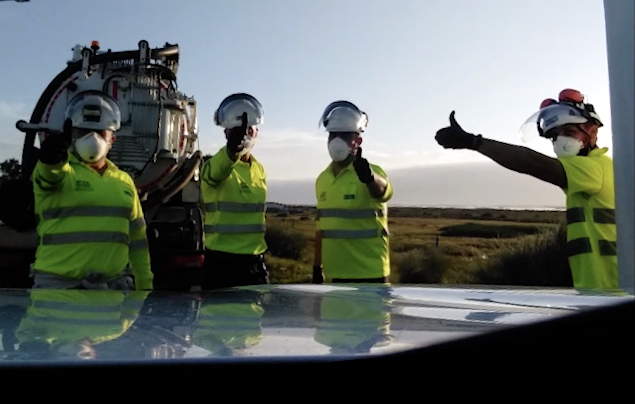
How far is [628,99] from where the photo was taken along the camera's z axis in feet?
4.89

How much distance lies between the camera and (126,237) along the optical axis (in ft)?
13.7

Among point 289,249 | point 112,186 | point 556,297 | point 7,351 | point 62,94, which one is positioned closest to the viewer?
point 7,351

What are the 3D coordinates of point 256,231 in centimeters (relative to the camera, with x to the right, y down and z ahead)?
(-48, 23, 569)

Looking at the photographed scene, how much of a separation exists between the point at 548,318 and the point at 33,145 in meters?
8.32

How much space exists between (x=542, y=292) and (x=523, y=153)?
96 centimetres

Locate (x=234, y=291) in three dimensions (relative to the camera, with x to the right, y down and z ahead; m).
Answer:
(-0.31, 0.34, 2.79)

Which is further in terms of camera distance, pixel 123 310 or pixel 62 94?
pixel 62 94

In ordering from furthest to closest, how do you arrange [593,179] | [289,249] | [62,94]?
[289,249] > [62,94] > [593,179]

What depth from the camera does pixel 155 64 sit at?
9.30 metres

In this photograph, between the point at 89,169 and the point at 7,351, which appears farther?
the point at 89,169

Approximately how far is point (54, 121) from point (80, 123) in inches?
195

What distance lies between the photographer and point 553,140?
3748mm

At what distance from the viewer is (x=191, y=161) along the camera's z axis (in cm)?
934

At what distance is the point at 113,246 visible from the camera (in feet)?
13.3

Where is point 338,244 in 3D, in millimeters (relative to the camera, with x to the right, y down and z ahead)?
(153, 305, 5305)

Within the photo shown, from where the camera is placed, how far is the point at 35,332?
5.71 feet

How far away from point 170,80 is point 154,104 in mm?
655

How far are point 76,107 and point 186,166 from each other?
487 cm

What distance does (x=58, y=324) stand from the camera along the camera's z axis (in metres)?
1.87

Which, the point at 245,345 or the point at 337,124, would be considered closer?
the point at 245,345

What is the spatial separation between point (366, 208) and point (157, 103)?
4.61m

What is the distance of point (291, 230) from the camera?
20125 mm
